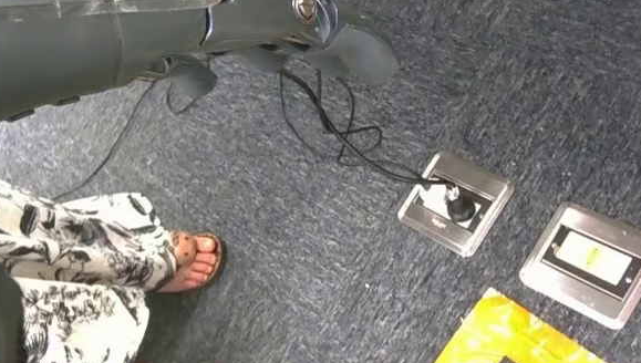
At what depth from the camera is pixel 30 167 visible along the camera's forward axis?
1144mm

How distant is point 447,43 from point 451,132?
0.166 m

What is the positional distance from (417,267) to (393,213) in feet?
0.306

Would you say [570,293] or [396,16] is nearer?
[570,293]

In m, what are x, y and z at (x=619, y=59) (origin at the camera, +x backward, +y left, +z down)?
(-0.708, -0.413, -0.168)

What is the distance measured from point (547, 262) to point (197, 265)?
52.7 centimetres

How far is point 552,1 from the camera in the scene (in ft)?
2.564

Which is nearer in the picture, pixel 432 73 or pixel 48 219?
pixel 48 219

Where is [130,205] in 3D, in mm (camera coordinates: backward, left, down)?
(-939, 387, 48)

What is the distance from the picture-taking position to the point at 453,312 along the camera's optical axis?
65.0 cm

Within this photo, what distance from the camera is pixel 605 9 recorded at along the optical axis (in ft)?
2.441

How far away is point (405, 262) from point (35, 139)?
1007mm

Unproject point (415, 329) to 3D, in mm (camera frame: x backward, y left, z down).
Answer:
(-661, -131, 205)

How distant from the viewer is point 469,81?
0.783m

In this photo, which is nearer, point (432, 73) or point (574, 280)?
point (574, 280)

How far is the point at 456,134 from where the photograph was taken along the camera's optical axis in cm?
75.4

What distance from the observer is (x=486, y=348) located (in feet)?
2.030

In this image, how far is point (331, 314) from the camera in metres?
0.712

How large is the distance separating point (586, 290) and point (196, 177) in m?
0.665

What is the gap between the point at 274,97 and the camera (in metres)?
0.927

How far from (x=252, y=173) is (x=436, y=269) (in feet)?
1.221
